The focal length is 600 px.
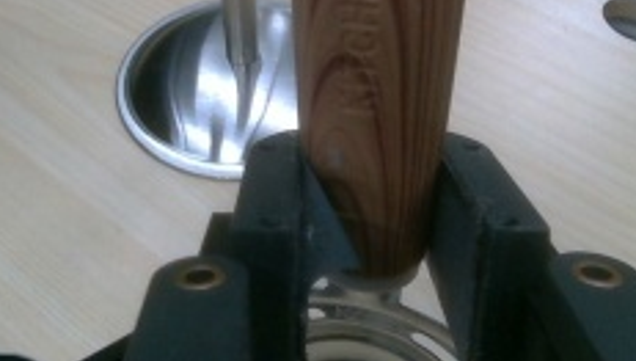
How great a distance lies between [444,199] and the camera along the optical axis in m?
0.093

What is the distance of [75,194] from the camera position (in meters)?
0.305

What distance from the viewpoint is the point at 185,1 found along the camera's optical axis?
0.391 metres

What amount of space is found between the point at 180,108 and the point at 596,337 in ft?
0.980

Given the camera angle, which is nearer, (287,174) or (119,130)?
(287,174)

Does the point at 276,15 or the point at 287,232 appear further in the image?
the point at 276,15

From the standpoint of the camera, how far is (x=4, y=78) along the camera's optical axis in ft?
1.135

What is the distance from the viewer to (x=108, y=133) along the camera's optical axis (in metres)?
0.327

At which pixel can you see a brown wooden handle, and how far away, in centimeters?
[381, 17], 7.8 centimeters

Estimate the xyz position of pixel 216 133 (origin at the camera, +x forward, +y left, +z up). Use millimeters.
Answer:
(327, 56, 26)

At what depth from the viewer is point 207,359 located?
5.8 centimetres

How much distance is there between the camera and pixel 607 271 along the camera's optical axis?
73 mm

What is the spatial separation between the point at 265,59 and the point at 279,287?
292mm

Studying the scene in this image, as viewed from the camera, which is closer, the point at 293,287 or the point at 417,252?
the point at 293,287

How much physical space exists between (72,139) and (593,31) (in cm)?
33.3

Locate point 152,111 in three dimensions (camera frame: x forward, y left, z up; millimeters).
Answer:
(334, 93, 39)

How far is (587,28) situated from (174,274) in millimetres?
395

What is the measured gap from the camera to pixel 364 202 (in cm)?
9.3
